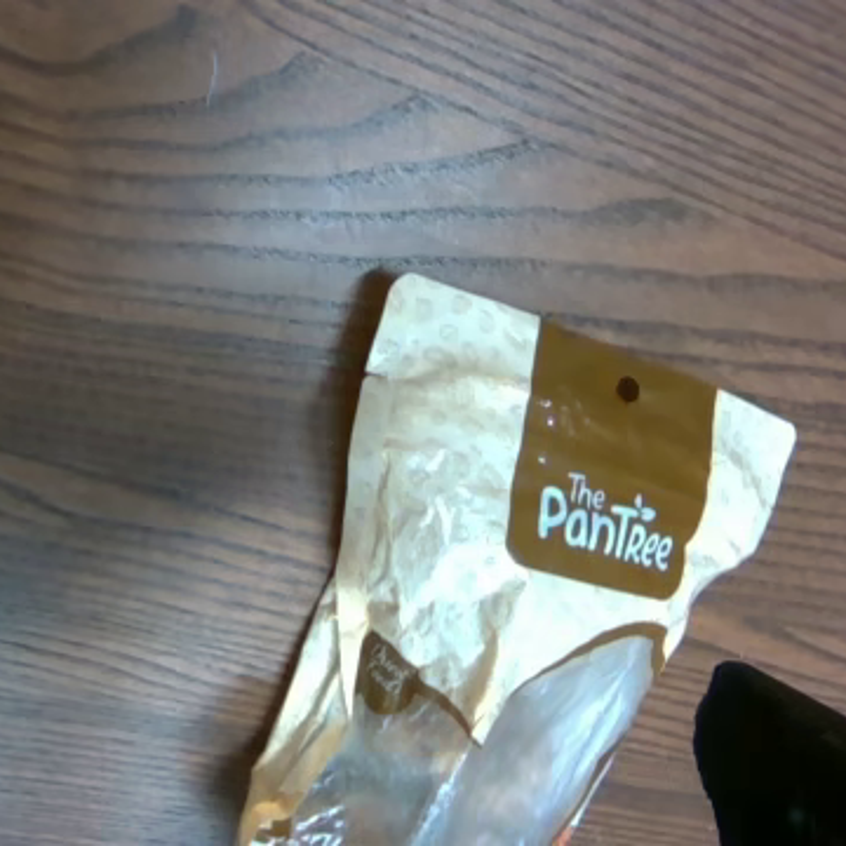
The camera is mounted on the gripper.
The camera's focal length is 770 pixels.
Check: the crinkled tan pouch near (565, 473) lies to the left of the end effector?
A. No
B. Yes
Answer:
A
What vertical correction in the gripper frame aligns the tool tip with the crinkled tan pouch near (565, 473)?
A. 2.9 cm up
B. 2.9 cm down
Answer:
B
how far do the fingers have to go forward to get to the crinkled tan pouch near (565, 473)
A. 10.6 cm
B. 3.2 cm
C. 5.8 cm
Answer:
A
